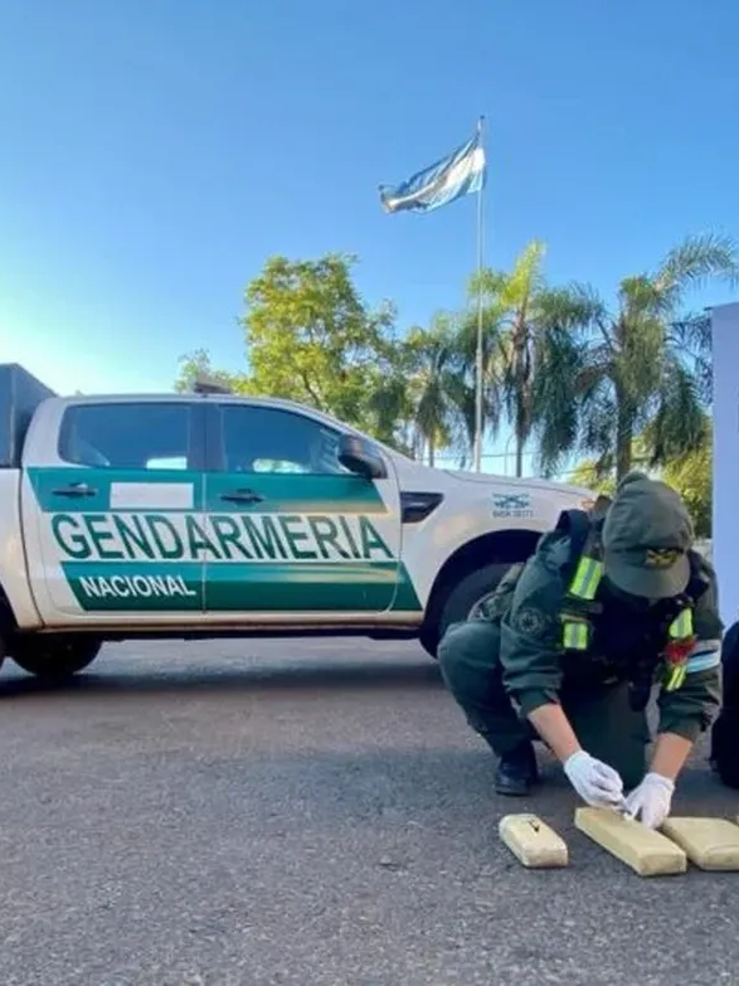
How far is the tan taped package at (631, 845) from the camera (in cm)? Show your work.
Opposite edges: (579, 807), (680, 874)
Physical size: about 33.7 cm
Size in the image = sqrt((680 - 579)^2 + (874 - 807)^2) = 121 px
Focal length: about 920 px
Distance from the camera = focal length * physical size / size in the image = 920 * 33.7 / 121 = 256.2 cm
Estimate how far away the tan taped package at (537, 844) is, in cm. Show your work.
Opposite edges: (507, 814), (556, 868)
Physical size: about 20.2 cm
Size in the image = sqrt((556 - 507)^2 + (868 - 814)^2) = 73 px
Distance from the camera = focal length * physical size / size in the image = 920 * 20.2 / 73 = 254.6 cm
